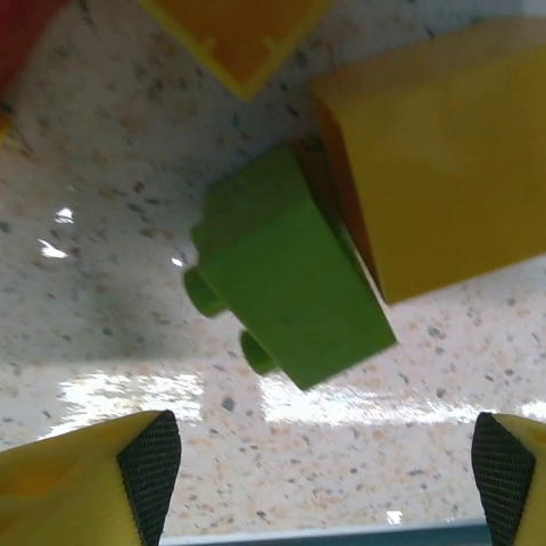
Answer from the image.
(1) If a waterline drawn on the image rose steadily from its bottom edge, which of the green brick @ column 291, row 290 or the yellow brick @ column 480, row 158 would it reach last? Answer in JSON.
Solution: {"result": "the yellow brick"}
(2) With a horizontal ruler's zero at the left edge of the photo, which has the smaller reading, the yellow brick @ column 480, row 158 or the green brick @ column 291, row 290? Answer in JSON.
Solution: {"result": "the green brick"}
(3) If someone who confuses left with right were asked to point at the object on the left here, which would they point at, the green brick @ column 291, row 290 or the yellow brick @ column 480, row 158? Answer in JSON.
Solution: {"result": "the yellow brick"}
